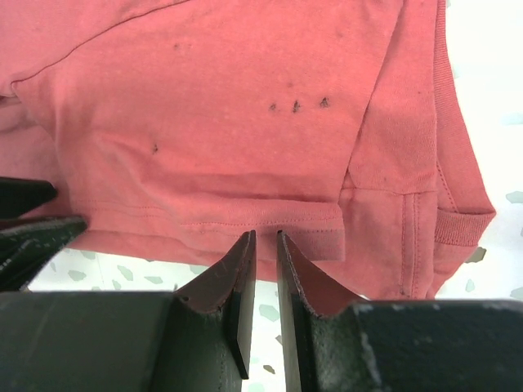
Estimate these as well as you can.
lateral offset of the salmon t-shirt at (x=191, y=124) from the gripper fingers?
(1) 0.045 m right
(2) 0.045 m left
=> 2
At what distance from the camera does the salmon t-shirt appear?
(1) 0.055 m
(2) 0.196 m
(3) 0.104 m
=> 2
